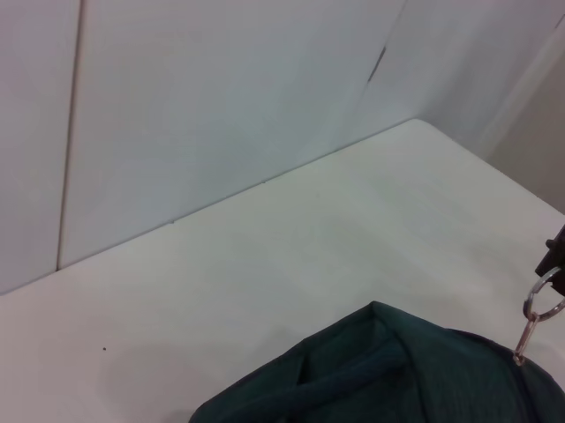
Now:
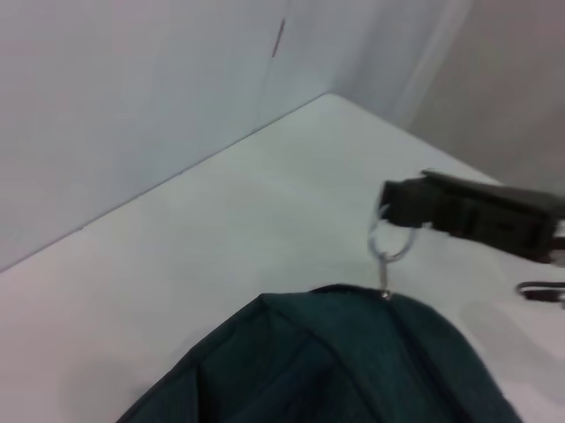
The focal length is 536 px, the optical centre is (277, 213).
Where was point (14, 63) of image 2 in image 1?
[148, 68]
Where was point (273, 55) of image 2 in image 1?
[369, 78]
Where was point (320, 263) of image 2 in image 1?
[393, 287]
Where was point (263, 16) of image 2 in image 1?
[368, 40]
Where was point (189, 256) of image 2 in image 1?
[267, 263]
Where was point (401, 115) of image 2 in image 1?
[482, 146]
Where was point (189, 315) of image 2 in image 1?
[263, 318]
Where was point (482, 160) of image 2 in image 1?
[562, 202]
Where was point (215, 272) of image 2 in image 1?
[291, 281]
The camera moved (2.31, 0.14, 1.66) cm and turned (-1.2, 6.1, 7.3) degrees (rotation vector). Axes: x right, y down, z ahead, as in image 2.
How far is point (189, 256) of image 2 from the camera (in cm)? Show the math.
Match in image 1: (267, 263)
Lens distortion: small
Corrected for the turn = (267, 263) rotated by (1.2, -6.1, -7.3) degrees = (216, 257)
Disparity in x = 216 - 189 = 27 px
Pixels from centre = 216 - 277 = -61 px
Depth = (focal length × move right - pixels from centre × move ahead) / disparity = (536 × 2.31 - (-61) × 1.66) / 27 = (1238.16 - (-101.26)) / 27 = 1339.42 / 27 = 49.6 cm
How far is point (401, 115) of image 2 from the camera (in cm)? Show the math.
Match in image 1: (482, 146)
Lens distortion: small
Corrected for the turn = (482, 146) rotated by (1.2, -6.1, -7.3) degrees = (409, 116)
Disparity in x = 409 - 401 = 8 px, too small to triangulate
Depth by eye ≈ 135.2 cm
